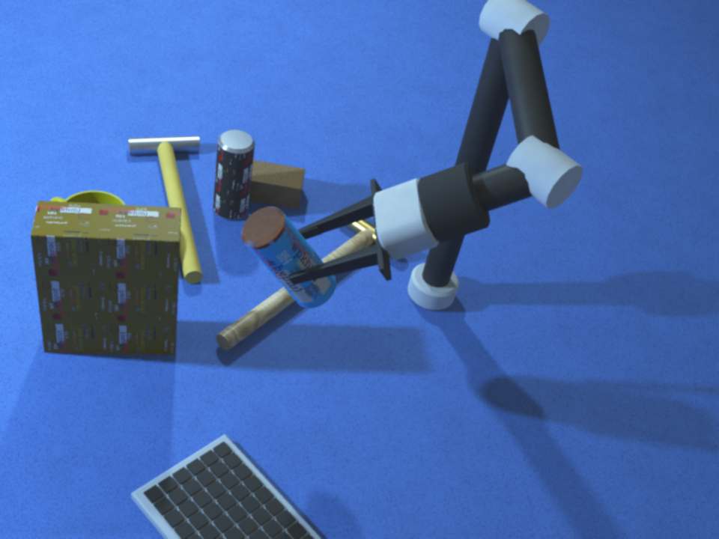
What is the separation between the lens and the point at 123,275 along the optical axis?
1.041m

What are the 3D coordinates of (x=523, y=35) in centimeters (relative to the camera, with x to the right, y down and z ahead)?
(17.7, -25.3, 96.7)

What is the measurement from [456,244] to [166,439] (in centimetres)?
45.7

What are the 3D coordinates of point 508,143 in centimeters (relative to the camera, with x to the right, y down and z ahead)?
(26.9, -22.9, 162.2)

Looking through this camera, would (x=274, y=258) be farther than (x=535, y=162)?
Yes

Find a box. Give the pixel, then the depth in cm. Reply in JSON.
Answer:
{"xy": [276, 184], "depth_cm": 136.5}

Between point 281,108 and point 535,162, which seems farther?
point 281,108

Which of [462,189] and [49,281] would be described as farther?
[49,281]

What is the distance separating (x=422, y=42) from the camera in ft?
6.004

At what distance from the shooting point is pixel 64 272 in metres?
1.027

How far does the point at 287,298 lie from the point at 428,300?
20.3cm

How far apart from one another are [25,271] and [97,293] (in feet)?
0.693

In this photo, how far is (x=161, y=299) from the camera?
3.533 feet

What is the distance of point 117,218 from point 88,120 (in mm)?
507

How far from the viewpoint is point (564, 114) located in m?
1.725

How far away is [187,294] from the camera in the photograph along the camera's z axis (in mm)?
1230

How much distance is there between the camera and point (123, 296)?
3.494ft

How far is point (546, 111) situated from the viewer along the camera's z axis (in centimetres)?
92.8
